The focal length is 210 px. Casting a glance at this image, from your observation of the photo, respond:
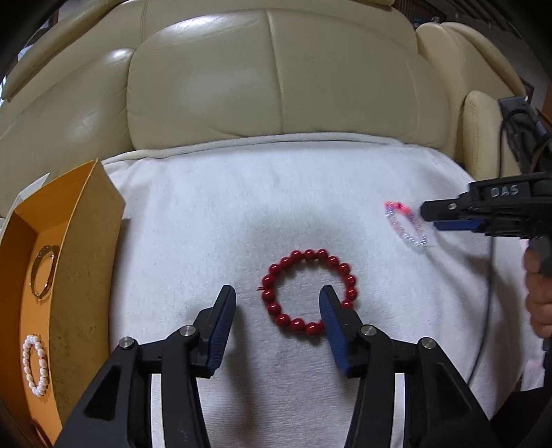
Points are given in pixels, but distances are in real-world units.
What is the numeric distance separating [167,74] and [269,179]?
241mm

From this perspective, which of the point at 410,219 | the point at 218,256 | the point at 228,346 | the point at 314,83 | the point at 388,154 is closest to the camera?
the point at 228,346

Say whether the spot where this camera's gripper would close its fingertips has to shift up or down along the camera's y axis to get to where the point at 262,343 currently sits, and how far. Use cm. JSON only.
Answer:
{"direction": "down", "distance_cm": 3.0}

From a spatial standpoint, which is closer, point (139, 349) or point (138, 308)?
point (139, 349)

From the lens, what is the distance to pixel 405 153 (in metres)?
0.281

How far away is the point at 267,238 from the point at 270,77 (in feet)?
0.739

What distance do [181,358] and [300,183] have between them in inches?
7.30

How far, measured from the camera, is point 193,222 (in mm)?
174

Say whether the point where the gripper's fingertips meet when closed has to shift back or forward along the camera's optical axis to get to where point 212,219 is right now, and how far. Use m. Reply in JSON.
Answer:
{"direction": "forward", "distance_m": 0.045}

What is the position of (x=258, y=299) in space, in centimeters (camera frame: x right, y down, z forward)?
(-1.1, 4.1, 13.4)

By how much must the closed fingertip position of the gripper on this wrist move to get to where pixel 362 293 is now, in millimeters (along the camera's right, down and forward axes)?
(62, 5, 8)

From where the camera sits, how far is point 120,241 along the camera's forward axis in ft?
0.523

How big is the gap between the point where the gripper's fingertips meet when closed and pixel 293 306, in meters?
0.015

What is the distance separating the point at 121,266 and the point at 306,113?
0.287 m

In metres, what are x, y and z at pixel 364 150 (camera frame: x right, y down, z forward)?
(0.127, -0.125, 0.270)

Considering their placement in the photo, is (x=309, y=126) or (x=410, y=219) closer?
(x=410, y=219)

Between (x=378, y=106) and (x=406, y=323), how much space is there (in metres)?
0.321

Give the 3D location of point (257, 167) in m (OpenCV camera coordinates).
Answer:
(-0.020, -0.077, 0.227)

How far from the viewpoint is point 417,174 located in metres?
0.245

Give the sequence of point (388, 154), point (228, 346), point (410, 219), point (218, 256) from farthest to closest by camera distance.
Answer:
point (388, 154) > point (410, 219) > point (218, 256) > point (228, 346)

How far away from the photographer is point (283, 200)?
19.2cm

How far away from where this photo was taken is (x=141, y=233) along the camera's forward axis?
16.6 centimetres

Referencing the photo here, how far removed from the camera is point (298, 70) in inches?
8.95

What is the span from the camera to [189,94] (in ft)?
0.753

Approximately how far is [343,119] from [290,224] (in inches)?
8.44

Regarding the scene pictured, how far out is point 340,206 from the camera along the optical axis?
19.0 centimetres

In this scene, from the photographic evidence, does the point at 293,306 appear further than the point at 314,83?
No
